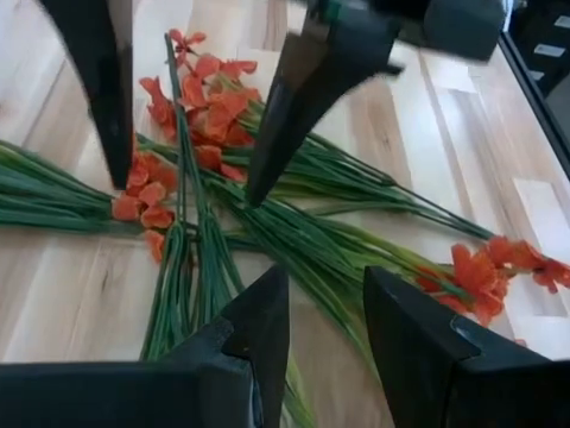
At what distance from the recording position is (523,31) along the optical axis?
1.779ft

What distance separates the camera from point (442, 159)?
297mm

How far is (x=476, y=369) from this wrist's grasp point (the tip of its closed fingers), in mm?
57

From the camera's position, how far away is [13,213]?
0.194 meters

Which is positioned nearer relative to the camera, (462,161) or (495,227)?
(495,227)

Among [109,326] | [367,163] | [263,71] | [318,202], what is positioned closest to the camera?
[109,326]

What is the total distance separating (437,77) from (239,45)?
185 millimetres

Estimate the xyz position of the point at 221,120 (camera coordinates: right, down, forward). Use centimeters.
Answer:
(-3.9, -5.7, 23.6)

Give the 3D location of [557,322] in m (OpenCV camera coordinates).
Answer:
(0.170, 0.068, 0.234)

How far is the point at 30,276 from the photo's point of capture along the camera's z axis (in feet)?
0.640

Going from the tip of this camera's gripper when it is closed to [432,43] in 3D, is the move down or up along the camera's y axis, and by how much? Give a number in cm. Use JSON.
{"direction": "up", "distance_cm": 7.5}

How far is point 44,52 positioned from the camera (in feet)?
0.938

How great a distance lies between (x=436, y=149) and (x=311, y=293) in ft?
0.554

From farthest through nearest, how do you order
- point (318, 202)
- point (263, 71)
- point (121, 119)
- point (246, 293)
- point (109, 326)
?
point (263, 71), point (318, 202), point (109, 326), point (121, 119), point (246, 293)

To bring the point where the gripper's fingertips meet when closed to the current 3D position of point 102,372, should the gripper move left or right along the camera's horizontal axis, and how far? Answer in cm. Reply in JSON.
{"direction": "left", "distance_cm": 2.9}

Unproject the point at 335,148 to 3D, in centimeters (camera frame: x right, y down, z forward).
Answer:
(3.5, -4.5, 26.3)

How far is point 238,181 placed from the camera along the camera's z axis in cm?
23.4

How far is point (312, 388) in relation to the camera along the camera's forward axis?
189mm

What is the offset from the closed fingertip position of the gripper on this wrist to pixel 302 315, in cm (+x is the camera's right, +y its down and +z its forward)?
(-0.2, 3.5, 9.9)

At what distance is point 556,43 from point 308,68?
618 mm

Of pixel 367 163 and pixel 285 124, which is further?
pixel 367 163

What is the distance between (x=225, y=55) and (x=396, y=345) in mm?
298

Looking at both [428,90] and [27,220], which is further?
[428,90]

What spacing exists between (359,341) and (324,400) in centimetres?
3.4

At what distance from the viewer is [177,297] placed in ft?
0.603

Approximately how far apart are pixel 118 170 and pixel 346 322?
0.133 metres

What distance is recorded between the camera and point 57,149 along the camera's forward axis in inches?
9.47
